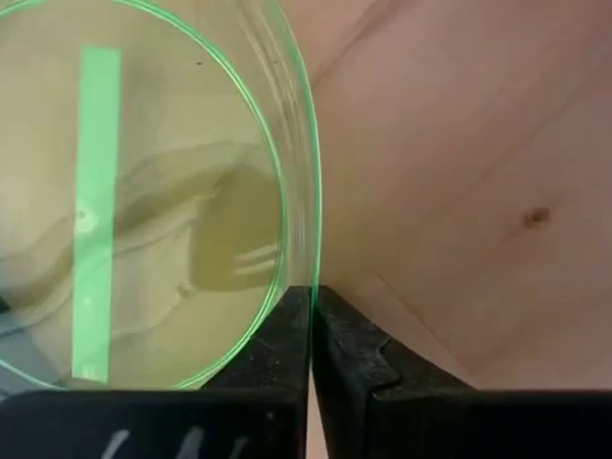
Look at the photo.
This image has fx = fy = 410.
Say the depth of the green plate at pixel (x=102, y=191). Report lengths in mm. The depth is 121 millimeters.
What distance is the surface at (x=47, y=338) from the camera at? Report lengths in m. The surface at (x=47, y=338) sits about 0.134 meters away.
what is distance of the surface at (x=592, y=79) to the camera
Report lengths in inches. It's roughly 3.4 inches from the lens.
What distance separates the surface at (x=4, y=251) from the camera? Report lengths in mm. That's 132 millimeters.
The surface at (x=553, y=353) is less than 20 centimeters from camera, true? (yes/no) Yes.
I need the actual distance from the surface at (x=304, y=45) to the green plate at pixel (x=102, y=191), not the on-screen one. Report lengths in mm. The distance is about 72 millimeters.
